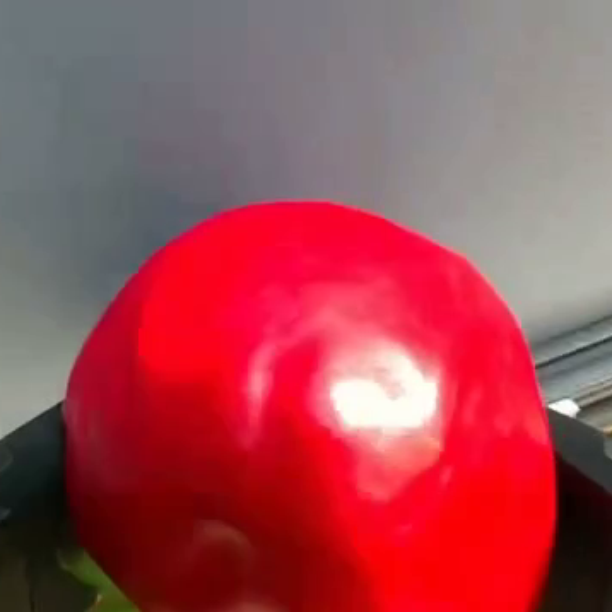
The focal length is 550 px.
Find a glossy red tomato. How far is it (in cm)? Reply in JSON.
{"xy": [310, 411], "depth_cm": 5.9}
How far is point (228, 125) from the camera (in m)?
0.099
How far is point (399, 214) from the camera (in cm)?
13.6
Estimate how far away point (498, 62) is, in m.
0.105
